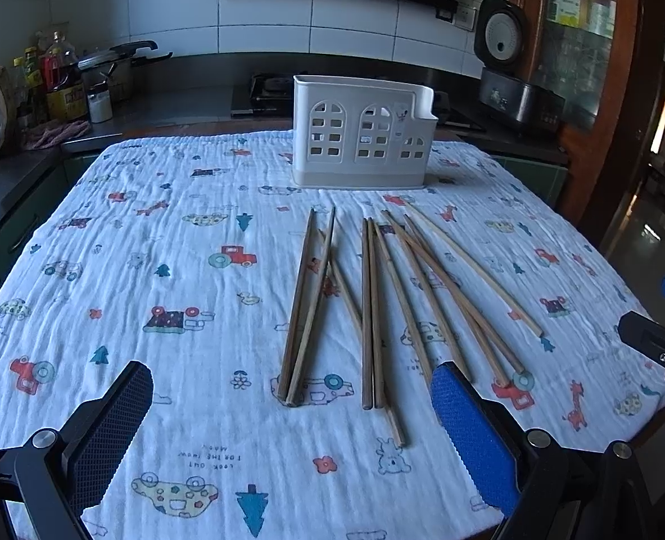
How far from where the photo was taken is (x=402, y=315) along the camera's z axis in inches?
11.37

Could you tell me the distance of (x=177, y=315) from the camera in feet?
0.850

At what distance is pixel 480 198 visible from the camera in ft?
1.646

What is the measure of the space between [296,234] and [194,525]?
0.937ft

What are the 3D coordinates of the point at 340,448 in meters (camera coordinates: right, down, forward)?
(0.008, 0.110, 0.194)

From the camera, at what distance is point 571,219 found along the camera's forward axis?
40.73 inches

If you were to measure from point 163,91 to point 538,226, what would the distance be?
3.860ft

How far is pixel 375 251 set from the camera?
0.352 metres

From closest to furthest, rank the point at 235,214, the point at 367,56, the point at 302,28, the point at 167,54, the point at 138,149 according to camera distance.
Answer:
the point at 235,214 → the point at 138,149 → the point at 167,54 → the point at 302,28 → the point at 367,56

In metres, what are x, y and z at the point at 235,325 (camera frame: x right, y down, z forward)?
(-0.075, 0.043, 0.260)

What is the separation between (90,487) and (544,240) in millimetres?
518

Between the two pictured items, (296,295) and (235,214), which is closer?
(296,295)

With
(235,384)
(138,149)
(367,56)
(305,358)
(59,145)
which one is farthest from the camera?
(367,56)

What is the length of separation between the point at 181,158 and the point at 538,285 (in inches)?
21.20

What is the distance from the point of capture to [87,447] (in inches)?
2.28

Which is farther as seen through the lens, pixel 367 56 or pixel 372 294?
pixel 367 56

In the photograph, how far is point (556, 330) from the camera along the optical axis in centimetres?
29.0

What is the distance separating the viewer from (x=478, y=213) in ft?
1.471

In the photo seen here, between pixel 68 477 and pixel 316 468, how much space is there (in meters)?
0.159

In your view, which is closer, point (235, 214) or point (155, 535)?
point (155, 535)

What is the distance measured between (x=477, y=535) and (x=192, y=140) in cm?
67.3

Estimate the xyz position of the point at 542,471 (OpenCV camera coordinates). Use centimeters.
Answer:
(4.8, 4.4, 5.7)

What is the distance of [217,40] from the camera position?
0.974m
